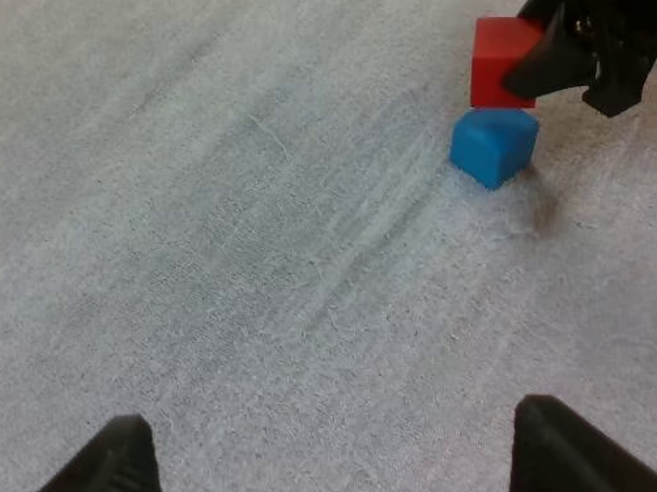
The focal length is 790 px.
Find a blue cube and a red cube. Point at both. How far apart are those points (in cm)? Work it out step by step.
Blue cube: pixel (494, 145), depth ≈ 50.6 cm
Red cube: pixel (504, 60), depth ≈ 45.3 cm
Gap in the image plane ≈ 4.4 cm
Depth gap = 50.6 - 45.3 = 5.3 cm
Distance = √(gap in the image plane² + depth gap²) = √(4.4² + 5.3²) = 6.9 cm
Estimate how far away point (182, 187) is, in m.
0.56
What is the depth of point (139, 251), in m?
0.53
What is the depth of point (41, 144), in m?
0.59
